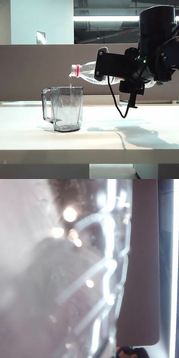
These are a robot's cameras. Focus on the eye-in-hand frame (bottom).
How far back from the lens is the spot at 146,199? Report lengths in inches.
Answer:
around 20.5 inches
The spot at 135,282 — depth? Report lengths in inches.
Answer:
around 23.5 inches
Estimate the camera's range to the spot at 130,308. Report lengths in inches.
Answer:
around 24.7 inches
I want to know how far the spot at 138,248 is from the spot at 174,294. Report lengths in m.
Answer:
around 3.183 metres
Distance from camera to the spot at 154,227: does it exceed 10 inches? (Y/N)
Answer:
Y
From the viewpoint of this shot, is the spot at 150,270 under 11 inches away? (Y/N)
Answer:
N
